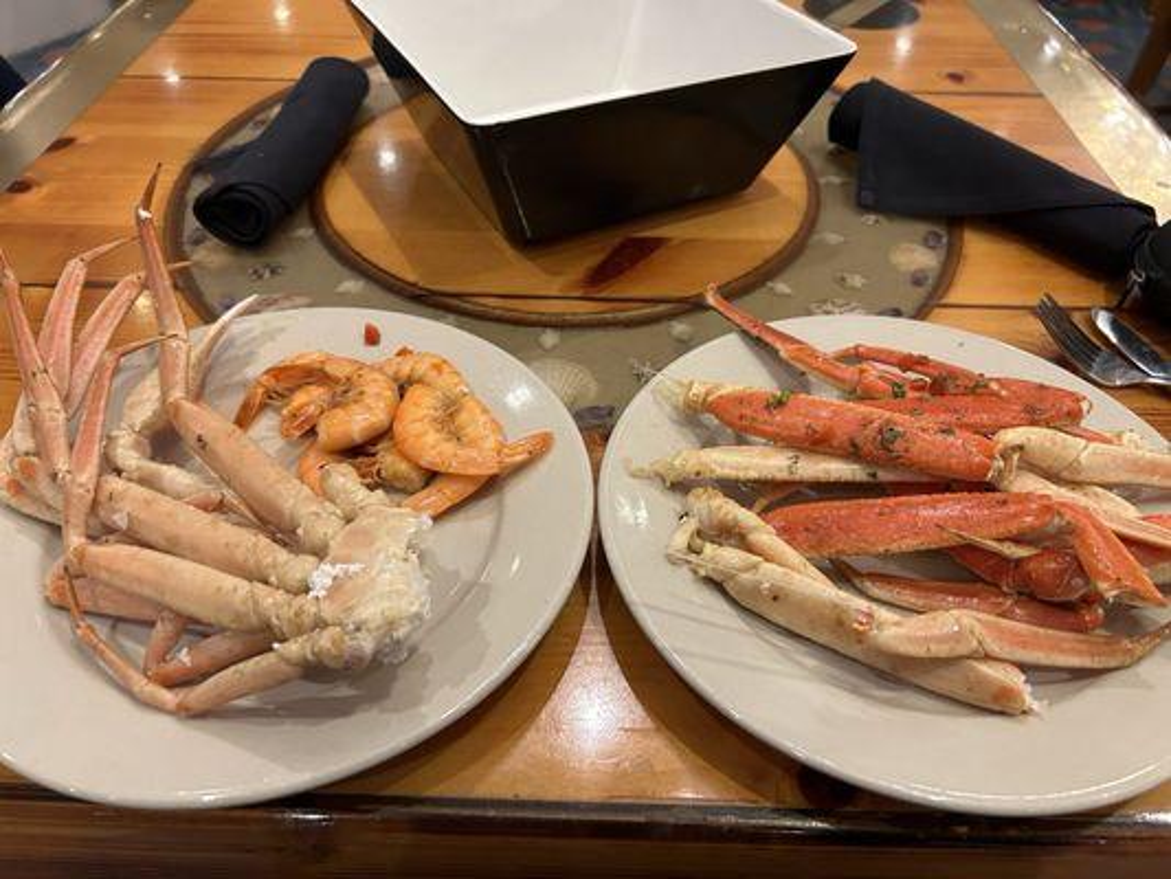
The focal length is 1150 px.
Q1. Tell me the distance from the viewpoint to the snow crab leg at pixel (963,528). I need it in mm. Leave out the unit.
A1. 472

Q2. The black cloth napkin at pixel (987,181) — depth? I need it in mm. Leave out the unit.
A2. 704

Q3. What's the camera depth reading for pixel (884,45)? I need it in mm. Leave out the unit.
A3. 898

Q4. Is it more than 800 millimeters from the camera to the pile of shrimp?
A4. no

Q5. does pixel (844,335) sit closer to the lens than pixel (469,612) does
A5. no

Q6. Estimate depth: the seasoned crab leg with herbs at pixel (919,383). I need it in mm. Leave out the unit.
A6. 556

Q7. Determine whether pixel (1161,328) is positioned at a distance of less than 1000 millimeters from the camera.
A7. yes

